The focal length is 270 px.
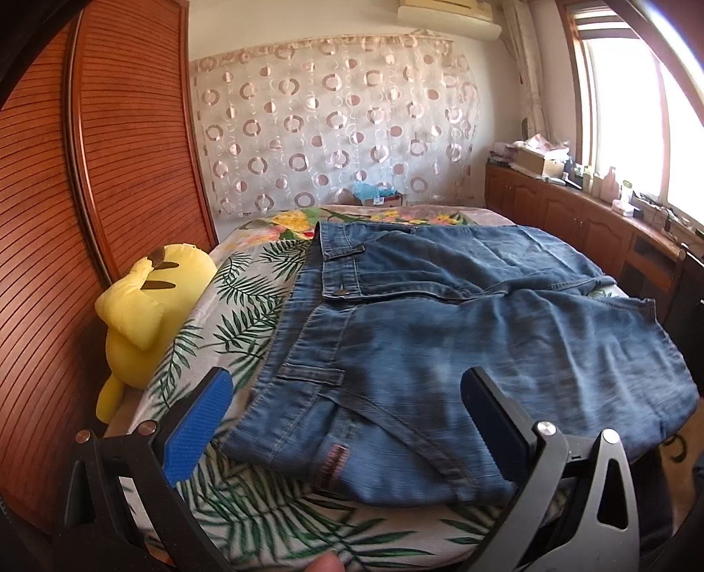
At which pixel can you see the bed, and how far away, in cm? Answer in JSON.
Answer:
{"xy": [247, 303], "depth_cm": 32.2}

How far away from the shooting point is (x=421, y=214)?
1.339 metres

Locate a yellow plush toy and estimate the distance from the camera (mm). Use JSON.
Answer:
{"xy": [145, 308], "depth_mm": 404}

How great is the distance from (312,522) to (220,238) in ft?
7.541

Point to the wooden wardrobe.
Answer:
(101,175)

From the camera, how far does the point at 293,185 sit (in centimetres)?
191.6

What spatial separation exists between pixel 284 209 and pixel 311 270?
5.973ft

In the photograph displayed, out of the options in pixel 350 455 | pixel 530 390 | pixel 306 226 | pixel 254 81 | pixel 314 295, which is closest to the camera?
pixel 350 455

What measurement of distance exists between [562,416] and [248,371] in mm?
272

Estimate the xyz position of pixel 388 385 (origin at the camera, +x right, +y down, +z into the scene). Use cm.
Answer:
(3.3, 6.7, 19.4)

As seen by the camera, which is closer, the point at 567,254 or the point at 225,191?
the point at 567,254

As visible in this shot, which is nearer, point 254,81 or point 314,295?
point 314,295

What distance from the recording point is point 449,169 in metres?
1.878

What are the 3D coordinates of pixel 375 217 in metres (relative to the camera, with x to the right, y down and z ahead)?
(0.153, -0.398, 1.334)

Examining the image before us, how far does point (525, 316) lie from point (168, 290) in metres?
0.630

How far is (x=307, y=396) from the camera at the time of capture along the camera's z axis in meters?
0.193

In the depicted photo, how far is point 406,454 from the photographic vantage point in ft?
0.500

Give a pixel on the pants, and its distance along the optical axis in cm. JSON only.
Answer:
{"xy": [440, 334], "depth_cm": 23.2}

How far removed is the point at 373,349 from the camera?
8.60 inches

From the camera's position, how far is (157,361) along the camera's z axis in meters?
0.403

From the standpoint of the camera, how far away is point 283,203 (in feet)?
6.497
